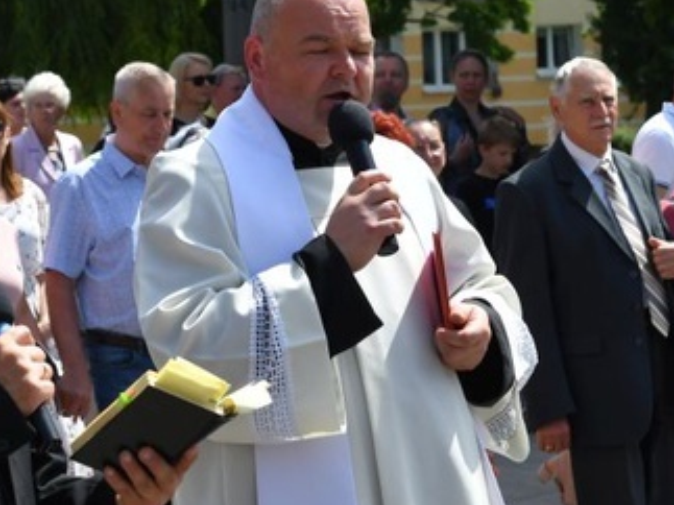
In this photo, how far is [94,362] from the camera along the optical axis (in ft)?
29.4

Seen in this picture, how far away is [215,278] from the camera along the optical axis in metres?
4.83

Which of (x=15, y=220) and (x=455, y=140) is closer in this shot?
(x=15, y=220)

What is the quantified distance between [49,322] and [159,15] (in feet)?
47.8

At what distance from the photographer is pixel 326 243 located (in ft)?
15.1

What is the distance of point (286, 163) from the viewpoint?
500cm

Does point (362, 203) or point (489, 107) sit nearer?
point (362, 203)

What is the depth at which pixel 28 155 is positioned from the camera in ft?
39.7

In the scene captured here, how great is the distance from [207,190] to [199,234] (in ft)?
0.33

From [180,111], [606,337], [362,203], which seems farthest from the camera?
[180,111]

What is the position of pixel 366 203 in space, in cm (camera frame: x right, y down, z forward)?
(5, -9, 449)

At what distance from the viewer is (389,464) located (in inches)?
188

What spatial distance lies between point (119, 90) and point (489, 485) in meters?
4.31

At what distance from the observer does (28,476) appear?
3773mm

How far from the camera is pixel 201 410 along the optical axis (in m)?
3.61

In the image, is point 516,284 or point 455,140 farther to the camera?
point 455,140

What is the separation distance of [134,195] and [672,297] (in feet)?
6.96

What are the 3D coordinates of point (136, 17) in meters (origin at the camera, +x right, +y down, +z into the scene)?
(-1.87, -2.20, 23.05)

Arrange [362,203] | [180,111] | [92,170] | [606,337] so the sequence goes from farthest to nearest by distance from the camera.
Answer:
[180,111] > [92,170] > [606,337] > [362,203]

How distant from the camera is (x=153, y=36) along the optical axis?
23.2 metres

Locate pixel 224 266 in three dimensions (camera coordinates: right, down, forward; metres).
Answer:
(-0.22, 0.03, 4.85)

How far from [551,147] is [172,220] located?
118 inches

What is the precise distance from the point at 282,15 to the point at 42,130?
725 centimetres
